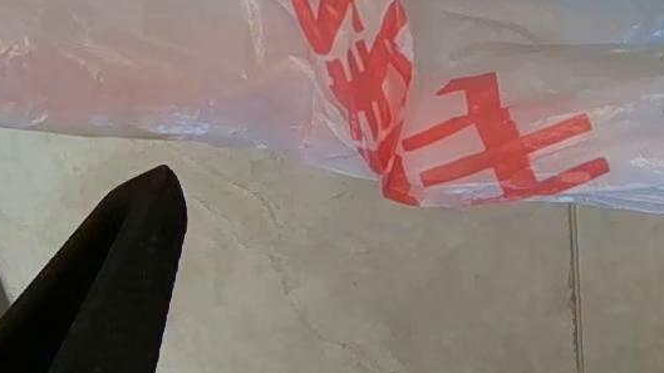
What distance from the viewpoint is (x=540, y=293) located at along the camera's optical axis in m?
0.371

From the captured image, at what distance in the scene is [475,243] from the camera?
0.369m

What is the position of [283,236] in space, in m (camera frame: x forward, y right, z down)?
(0.386, -0.022, 0.023)

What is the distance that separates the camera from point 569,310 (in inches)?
14.62

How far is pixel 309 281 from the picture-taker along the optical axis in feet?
1.279

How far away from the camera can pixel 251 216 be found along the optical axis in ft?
1.266

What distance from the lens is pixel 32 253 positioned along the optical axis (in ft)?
1.414

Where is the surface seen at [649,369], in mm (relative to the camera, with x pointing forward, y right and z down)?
(375, 152, 88)

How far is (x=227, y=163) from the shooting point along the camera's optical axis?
38.3 cm

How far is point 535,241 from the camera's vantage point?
36.4 cm

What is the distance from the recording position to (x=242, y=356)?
409mm
